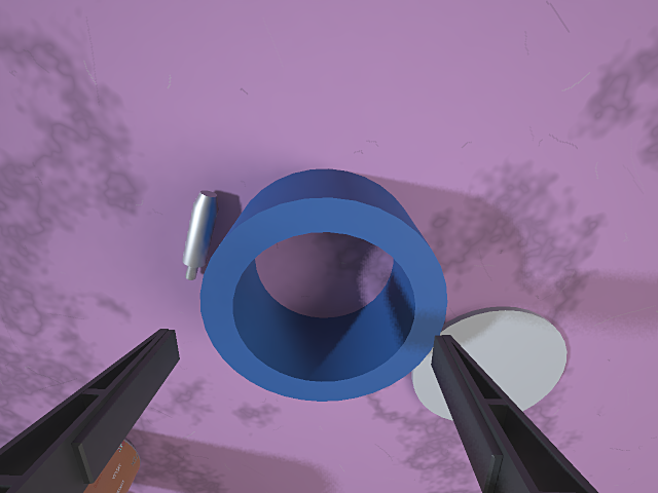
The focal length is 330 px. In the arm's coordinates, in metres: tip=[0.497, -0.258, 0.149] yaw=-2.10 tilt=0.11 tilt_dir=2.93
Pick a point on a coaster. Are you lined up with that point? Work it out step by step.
Coaster: at (503, 353)
Spot straight below the gripper: (312, 249)
Offset right in the picture ≈ 0.118 m
Offset up in the picture ≈ -0.071 m
Picture right, in the arm's axes = (cos(yaw), sin(yaw)) = (cos(-2.10), sin(-2.10)) = (-0.505, -0.863)
Picture up, in the arm's axes = (-sin(yaw), cos(yaw)) = (0.863, -0.505)
Move = offset right × picture right + offset up × picture up = 0.118 × (-0.505, -0.863) + (-0.071) × (0.863, -0.505) = (-0.121, -0.066) m
Target = tip + move = (0.497, -0.258) + (-0.121, -0.066) = (0.376, -0.324) m
Length of the move = √((-0.121)² + (-0.066)²) = 0.138 m
Lined up (within 0.02 m)? 0.138 ≥ 0.02, so no
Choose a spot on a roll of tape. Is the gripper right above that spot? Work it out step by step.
Roll of tape: at (323, 343)
Spot straight below the gripper: (312, 249)
Offset right in the picture ≈ 0.006 m
Offset up in the picture ≈ -0.045 m
Picture right, in the arm's axes = (cos(yaw), sin(yaw)) = (cos(-2.10), sin(-2.10)) = (-0.505, -0.863)
Picture up, in the arm's axes = (-sin(yaw), cos(yaw)) = (0.863, -0.505)
Move = offset right × picture right + offset up × picture up = 0.006 × (-0.505, -0.863) + (-0.045) × (0.863, -0.505) = (-0.042, 0.018) m
Target = tip + move = (0.497, -0.258) + (-0.042, 0.018) = (0.455, -0.240) m
Length of the move = √((-0.042)² + 0.018²) = 0.046 m
Lined up (within 0.02 m)? 0.046 ≥ 0.02, so no
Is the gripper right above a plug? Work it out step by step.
Plug: at (199, 232)
Spot straight below the gripper: (312, 249)
Offset right in the picture ≈ -0.054 m
Offset up in the picture ≈ 0.015 m
Picture right, in the arm's axes = (cos(yaw), sin(yaw)) = (cos(-2.10), sin(-2.10)) = (-0.505, -0.863)
Picture up, in the arm's axes = (-sin(yaw), cos(yaw)) = (0.863, -0.505)
Move = offset right × picture right + offset up × picture up = -0.054 × (-0.505, -0.863) + 0.015 × (0.863, -0.505) = (0.040, 0.039) m
Target = tip + move = (0.497, -0.258) + (0.040, 0.039) = (0.537, -0.219) m
Length of the move = √(0.040² + 0.039²) = 0.056 m
Lined up (within 0.02 m)? 0.056 ≥ 0.02, so no
